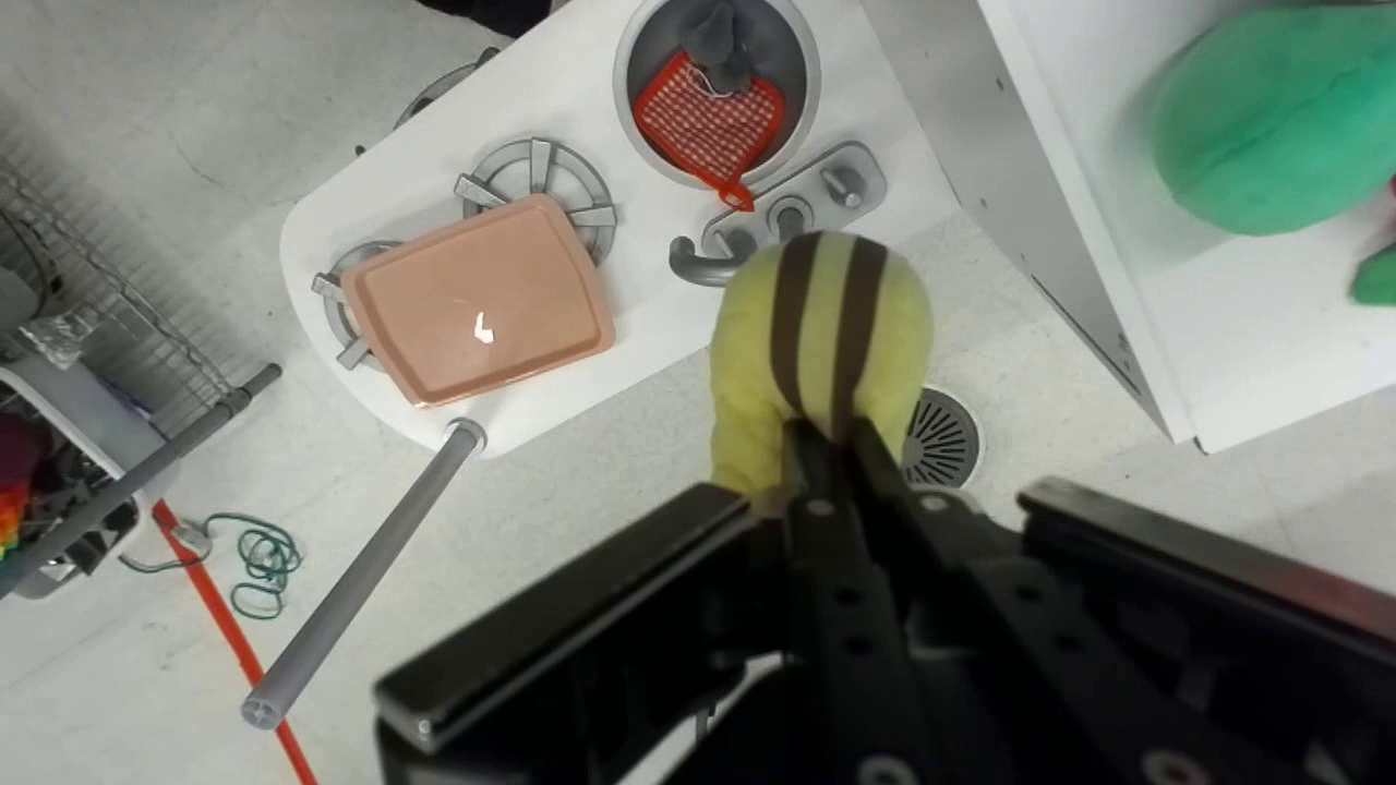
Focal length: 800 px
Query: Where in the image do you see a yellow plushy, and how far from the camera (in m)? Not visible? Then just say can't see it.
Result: (746, 327), 0.170 metres
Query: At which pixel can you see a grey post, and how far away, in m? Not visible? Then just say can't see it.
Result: (371, 567), 0.614 metres
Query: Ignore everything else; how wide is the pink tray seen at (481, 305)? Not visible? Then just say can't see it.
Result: 0.149 metres.
